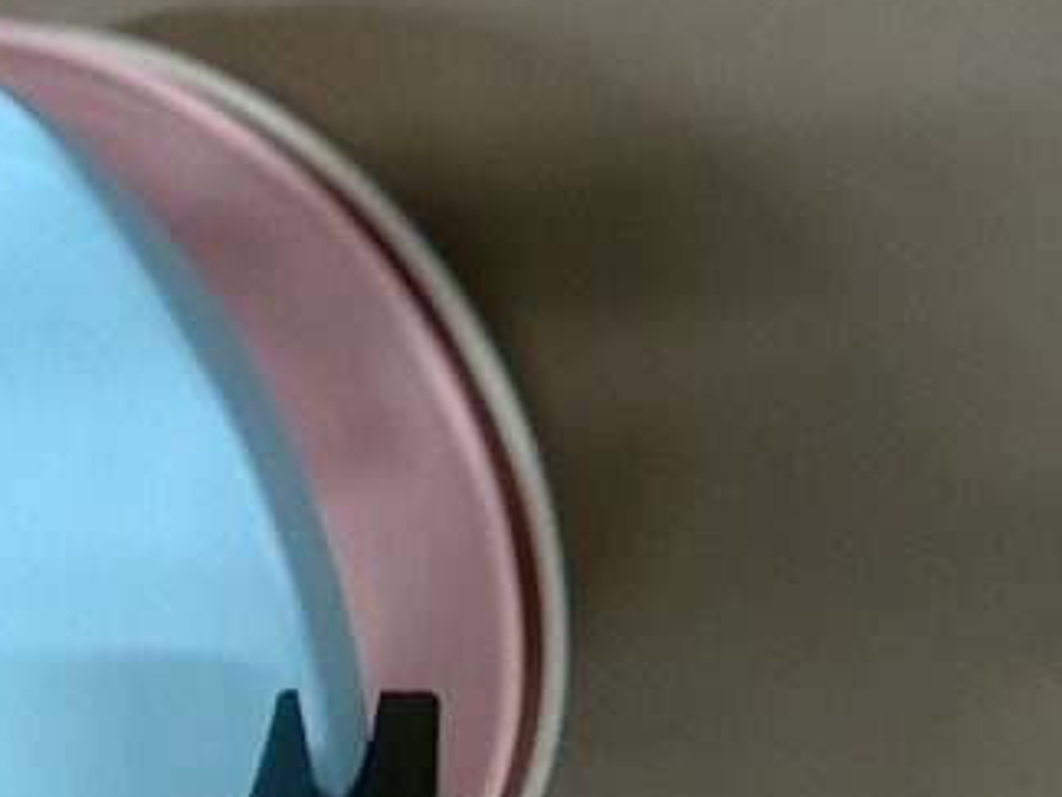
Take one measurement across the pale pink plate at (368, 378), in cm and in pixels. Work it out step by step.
True span ≈ 14.2 cm
Edge pixels: (87, 34), (559, 700)
Span in the image = √((559 - 87)² + (700 - 34)²) = 816 px
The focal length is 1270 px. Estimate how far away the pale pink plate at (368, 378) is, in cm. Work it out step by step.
Distance = focal length · true span / span in the image = 1270 · 14.2 / 816 = 22.1 cm
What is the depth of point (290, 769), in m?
0.14
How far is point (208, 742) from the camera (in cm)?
19.4
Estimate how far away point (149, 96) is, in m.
0.22
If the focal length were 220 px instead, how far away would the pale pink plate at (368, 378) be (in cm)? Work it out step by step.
Distance = focal length · true span / span in the image = 220 · 14.2 / 816 = 3.8 cm
